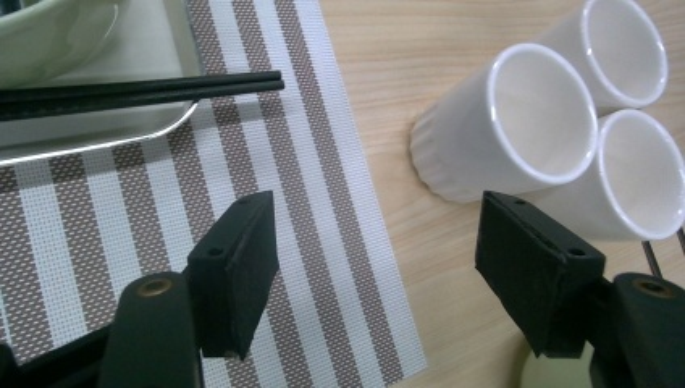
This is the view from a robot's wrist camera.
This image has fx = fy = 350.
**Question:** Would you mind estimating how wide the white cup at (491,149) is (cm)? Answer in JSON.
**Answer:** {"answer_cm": 5.7}

